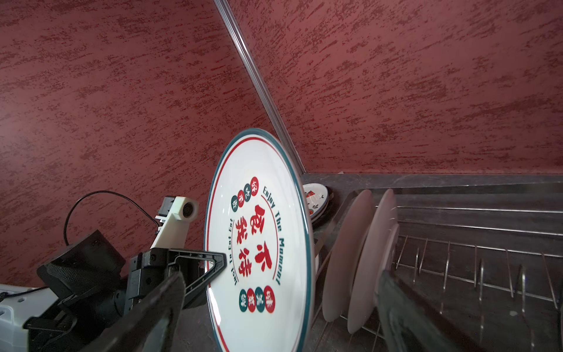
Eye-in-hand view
[request] What is the fingertip distance to the plate @ <259, 228>?
[reply] ~9.2cm
[request] What is the fingertip distance to the dish rack @ <478, 252>?
[reply] ~38.1cm
